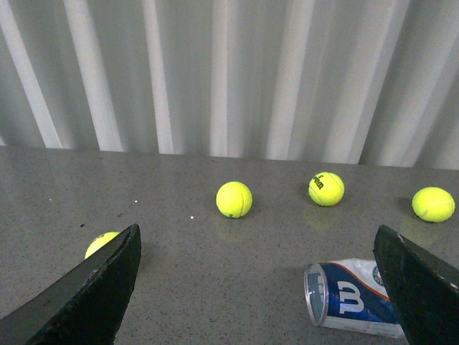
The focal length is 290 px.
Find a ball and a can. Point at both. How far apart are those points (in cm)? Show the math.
Ball: pixel (434, 205), depth: about 53.5 cm
Can: pixel (345, 291), depth: about 33.8 cm
Difference across the image: about 26.2 cm
Depth difference = 53.5 - 33.8 = 19.7 cm
Straight-line distance = sqrt(difference across the image^2 + depth difference^2) = sqrt(26.2^2 + 19.7^2) = 32.8 cm
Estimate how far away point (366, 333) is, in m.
0.36
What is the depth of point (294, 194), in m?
0.62
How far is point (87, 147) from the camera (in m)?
0.78
